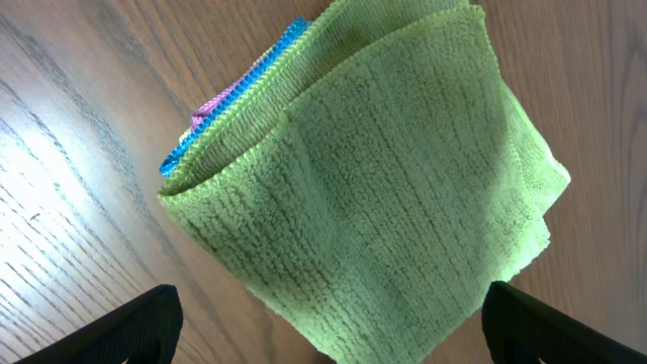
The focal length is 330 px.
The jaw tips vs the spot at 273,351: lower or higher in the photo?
higher
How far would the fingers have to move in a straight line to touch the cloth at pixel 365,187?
2.2 inches
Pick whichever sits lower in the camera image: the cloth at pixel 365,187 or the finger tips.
the finger tips
